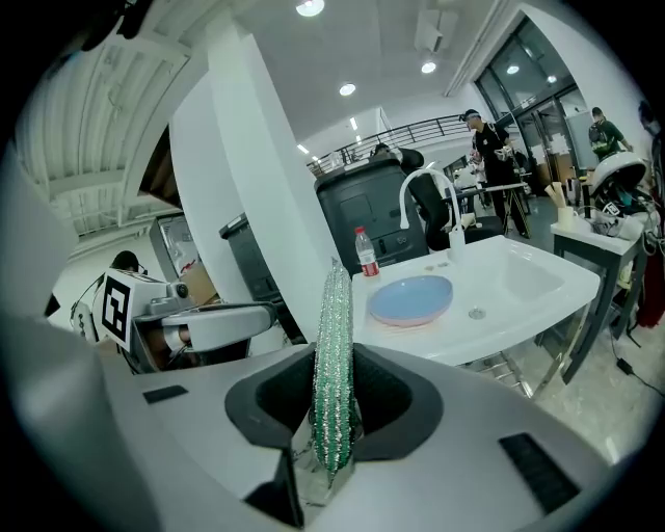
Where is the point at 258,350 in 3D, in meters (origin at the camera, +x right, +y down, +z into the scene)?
(-0.293, 0.325, 0.524)

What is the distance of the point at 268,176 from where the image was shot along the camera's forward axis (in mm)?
461

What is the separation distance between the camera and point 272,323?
142mm

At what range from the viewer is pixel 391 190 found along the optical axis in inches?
31.33

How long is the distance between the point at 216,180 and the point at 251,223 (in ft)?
3.18

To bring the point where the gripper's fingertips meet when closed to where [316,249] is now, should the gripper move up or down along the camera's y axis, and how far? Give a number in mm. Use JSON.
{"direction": "up", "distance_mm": 108}

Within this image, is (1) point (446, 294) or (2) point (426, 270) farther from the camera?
(2) point (426, 270)

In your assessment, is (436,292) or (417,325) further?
(436,292)

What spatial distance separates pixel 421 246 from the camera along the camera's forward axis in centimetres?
87.2

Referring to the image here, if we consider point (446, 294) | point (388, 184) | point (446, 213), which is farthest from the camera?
point (446, 213)

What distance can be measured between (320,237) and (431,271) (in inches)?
17.51

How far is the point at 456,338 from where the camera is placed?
26.2cm

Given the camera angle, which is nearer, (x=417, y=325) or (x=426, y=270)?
(x=417, y=325)

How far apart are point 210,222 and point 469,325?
1552mm

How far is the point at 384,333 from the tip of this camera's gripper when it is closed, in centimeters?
31.7

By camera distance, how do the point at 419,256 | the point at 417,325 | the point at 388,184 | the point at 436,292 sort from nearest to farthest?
the point at 417,325 → the point at 436,292 → the point at 388,184 → the point at 419,256

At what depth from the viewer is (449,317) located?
1.058 ft

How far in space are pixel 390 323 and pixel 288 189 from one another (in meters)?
0.50

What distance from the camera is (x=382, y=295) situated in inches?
20.83

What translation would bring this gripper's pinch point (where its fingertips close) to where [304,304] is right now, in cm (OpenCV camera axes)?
(-11.1, 10.1, 49.9)

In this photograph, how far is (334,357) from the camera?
0.276ft

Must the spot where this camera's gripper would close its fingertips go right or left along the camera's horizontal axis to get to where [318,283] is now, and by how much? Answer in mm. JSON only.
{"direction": "left", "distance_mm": 50}

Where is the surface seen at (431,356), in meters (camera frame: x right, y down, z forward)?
(0.183, 0.171, 0.243)

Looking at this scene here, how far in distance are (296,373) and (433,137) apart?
7296mm

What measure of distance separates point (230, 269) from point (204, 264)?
231 mm

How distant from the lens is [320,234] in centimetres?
60.3

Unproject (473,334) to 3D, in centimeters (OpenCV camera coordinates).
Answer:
(28.8, 14.1, 24.7)
